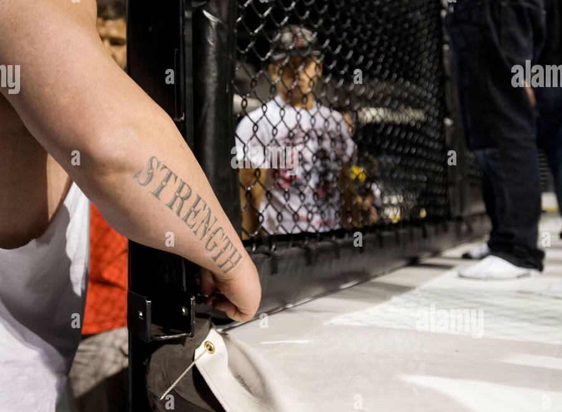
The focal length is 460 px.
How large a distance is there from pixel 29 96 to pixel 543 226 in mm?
4106

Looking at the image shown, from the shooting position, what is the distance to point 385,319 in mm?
1130

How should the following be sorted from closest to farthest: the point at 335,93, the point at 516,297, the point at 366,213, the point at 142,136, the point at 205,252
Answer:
the point at 142,136
the point at 205,252
the point at 516,297
the point at 335,93
the point at 366,213

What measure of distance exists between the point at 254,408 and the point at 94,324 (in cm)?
87

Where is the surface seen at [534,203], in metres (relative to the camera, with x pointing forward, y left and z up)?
(1.62, -0.87, 0.01)

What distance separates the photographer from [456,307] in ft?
3.97

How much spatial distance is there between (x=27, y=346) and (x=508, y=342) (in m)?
0.87

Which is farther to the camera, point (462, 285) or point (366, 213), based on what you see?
point (366, 213)

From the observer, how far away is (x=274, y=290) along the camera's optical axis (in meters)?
1.13

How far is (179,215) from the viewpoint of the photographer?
64 cm

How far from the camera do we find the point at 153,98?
32.6 inches

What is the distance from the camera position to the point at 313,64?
6.66 ft

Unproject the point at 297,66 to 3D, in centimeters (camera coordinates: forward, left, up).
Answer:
(202, -7, 62)

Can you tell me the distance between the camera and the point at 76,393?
1.38m

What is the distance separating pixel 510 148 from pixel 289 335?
1.10 m

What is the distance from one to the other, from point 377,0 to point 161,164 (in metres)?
1.63

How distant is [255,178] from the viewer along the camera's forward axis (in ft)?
4.00

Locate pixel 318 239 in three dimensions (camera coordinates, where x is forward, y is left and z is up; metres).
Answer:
(1.33, -0.11, -0.09)

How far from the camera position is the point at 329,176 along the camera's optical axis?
2072mm

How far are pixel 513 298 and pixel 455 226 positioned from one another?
3.88ft

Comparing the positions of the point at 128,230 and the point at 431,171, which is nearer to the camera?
the point at 128,230

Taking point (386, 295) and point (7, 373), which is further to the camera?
point (386, 295)

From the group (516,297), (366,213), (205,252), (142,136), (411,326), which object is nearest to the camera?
(142,136)
